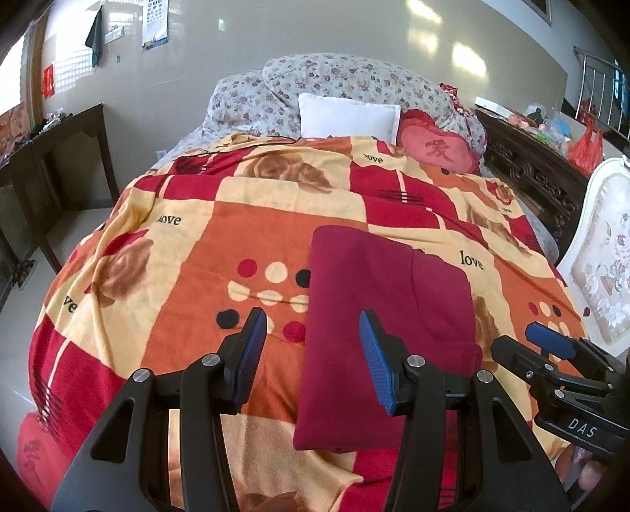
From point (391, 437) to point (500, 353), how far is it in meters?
0.11

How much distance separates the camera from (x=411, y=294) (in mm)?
239

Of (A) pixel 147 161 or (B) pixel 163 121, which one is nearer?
(B) pixel 163 121

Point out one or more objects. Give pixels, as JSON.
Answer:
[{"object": "maroon garment", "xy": [388, 327]}]

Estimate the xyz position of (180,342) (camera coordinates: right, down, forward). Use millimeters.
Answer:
(-146, 97, 228)

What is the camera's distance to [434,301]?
23.1 centimetres

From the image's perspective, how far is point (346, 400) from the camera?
162 mm

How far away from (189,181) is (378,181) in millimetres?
412

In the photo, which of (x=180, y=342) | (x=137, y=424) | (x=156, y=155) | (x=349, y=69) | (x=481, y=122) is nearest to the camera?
(x=137, y=424)

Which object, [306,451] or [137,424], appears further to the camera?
[306,451]

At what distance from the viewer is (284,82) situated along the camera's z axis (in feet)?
2.60

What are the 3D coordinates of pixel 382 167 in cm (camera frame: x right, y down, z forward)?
(18.1, -22.7, 56.6)

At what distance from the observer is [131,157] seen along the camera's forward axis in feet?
3.93

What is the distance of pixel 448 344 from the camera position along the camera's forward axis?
0.19 meters

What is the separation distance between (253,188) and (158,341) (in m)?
0.28

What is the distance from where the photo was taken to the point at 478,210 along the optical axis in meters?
0.51

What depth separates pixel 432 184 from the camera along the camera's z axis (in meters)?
0.58

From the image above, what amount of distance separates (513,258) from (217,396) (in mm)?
551
